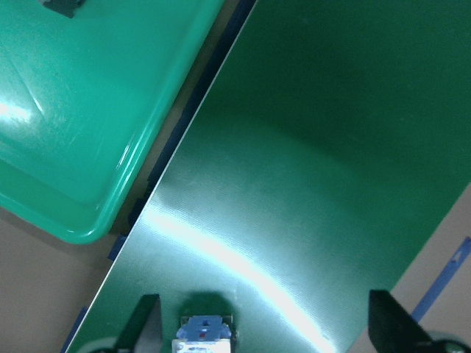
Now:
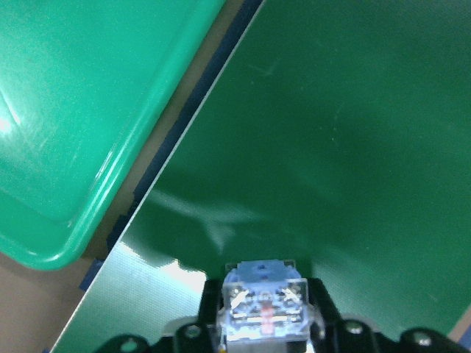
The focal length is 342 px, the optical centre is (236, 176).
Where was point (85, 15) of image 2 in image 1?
[100, 34]
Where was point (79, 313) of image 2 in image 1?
[112, 275]
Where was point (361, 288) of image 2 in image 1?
[324, 251]
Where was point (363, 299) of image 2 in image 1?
[326, 260]
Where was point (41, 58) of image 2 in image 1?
[65, 71]
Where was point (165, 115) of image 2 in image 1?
[170, 115]
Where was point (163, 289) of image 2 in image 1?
[174, 255]
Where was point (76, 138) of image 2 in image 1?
[98, 137]
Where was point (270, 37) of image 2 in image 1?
[247, 60]
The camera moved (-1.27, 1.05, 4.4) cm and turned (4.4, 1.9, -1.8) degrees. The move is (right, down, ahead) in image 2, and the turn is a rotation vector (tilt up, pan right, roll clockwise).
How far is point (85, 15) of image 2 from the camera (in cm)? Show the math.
Match in image 1: (100, 34)
Lens distortion: small
With the camera's turn undone = (100, 34) rotated by (-4.4, -1.9, 1.8) degrees = (95, 58)
Disparity in y = 58 - 15 = 43 px
Pixels from centre = 58 - 176 = -118 px
Depth = (focal length * move down - pixels from centre * move ahead) / disparity = (342 * 1.05 - (-118) * 4.4) / 43 = (359.1 - (-519.2)) / 43 = 878.3 / 43 = 20.4 cm
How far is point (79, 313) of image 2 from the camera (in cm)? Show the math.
Match in image 1: (112, 275)
Lens distortion: small
With the camera's turn undone = (112, 275) rotated by (-4.4, -1.9, 1.8) degrees = (92, 301)
Disparity in x = 92 - 79 = 13 px
Pixels from centre = 92 - 236 = -144 px
Depth = (focal length * move right - pixels from centre * move ahead) / disparity = (342 * (-1.27) - (-144) * 4.4) / 13 = (-434.34 - (-633.6)) / 13 = 199.26 / 13 = 15.3 cm
